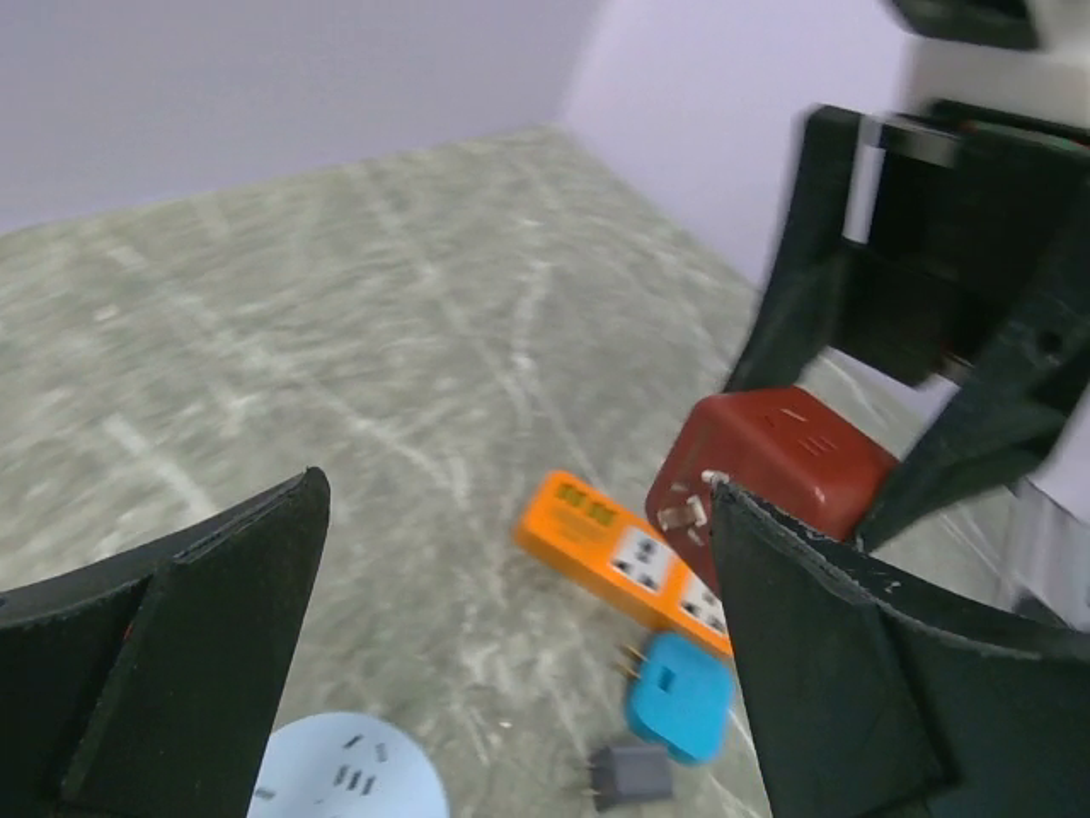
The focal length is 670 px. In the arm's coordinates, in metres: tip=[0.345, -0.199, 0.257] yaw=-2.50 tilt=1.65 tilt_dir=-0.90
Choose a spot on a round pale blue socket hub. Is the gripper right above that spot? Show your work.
Round pale blue socket hub: at (334, 766)
Where the gripper would land: (366, 769)
Error right in the picture ≈ -0.014 m
Error up in the picture ≈ -0.001 m
Picture right, in the arm's axes = (cos(yaw), sin(yaw)) = (cos(-2.50), sin(-2.50)) = (-0.801, -0.598)
Picture up, in the arm's axes = (-sin(yaw), cos(yaw)) = (0.598, -0.801)
Move = error right × picture right + error up × picture up = -0.014 × (-0.801, -0.598) + (-0.001) × (0.598, -0.801) = (0.011, 0.009) m
Target = tip + move = (0.345, -0.199) + (0.011, 0.009) = (0.356, -0.190) m
Length of the move = √(0.011² + 0.009²) = 0.014 m
Lined up (within 0.02 m)? 0.014 < 0.02, so yes
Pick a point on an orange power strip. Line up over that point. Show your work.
Orange power strip: at (607, 549)
Where the gripper would land: (366, 769)
Error right in the picture ≈ 0.123 m
Error up in the picture ≈ 0.139 m
Picture right, in the arm's axes = (cos(yaw), sin(yaw)) = (cos(-2.50), sin(-2.50)) = (-0.801, -0.598)
Picture up, in the arm's axes = (-sin(yaw), cos(yaw)) = (0.598, -0.801)
Move = error right × picture right + error up × picture up = 0.123 × (-0.801, -0.598) + 0.139 × (0.598, -0.801) = (-0.015, -0.185) m
Target = tip + move = (0.345, -0.199) + (-0.015, -0.185) = (0.330, -0.384) m
Length of the move = √((-0.015)² + (-0.185)²) = 0.186 m
Lined up before moving (within 0.02 m)? 0.186 ≥ 0.02, so no
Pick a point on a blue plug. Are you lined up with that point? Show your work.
Blue plug: at (683, 691)
Where the gripper would land: (366, 769)
Error right in the picture ≈ 0.175 m
Error up in the picture ≈ 0.066 m
Picture right, in the arm's axes = (cos(yaw), sin(yaw)) = (cos(-2.50), sin(-2.50)) = (-0.801, -0.598)
Picture up, in the arm's axes = (-sin(yaw), cos(yaw)) = (0.598, -0.801)
Move = error right × picture right + error up × picture up = 0.175 × (-0.801, -0.598) + 0.066 × (0.598, -0.801) = (-0.101, -0.158) m
Target = tip + move = (0.345, -0.199) + (-0.101, -0.158) = (0.244, -0.357) m
Length of the move = √((-0.101)² + (-0.158)²) = 0.188 m
Lined up (within 0.02 m)? 0.188 ≥ 0.02, so no
